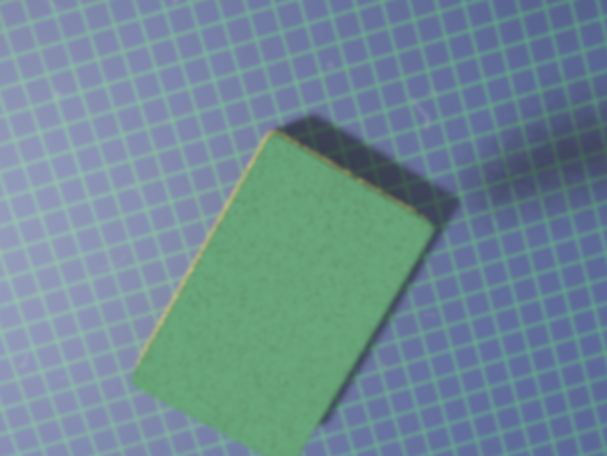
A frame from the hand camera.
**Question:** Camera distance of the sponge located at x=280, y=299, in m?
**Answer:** roughly 0.351 meters

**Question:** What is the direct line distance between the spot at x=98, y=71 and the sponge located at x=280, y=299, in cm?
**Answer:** roughly 11.4 centimeters

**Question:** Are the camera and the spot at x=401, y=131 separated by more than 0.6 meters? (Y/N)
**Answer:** N

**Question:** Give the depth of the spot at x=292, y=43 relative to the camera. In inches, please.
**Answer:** roughly 14.7 inches

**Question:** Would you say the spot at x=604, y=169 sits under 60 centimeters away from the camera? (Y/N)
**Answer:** Y

